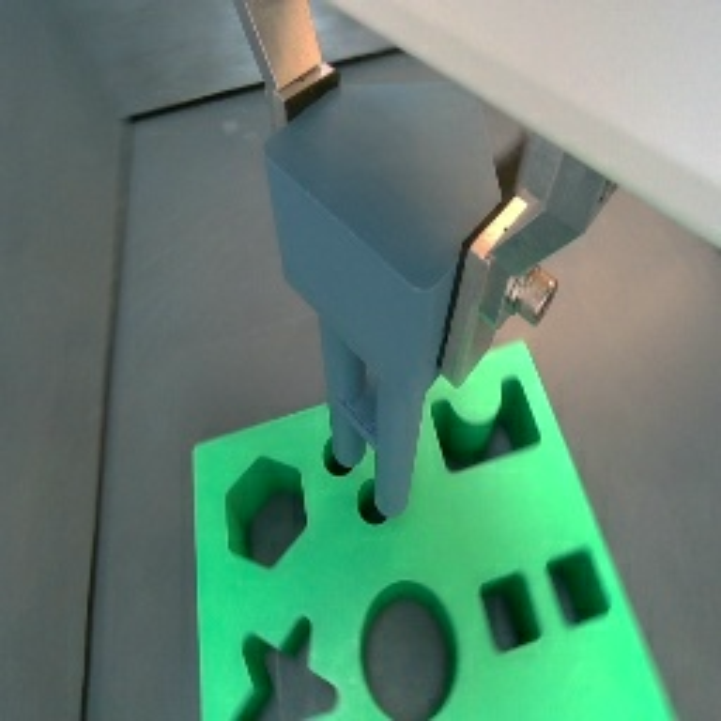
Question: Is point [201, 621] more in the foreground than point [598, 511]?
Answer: yes

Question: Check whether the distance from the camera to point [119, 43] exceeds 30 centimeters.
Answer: yes

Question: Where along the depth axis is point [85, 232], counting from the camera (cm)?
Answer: 40.9 centimeters

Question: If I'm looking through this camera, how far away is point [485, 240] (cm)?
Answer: 11.2 centimeters

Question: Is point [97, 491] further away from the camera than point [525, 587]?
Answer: yes

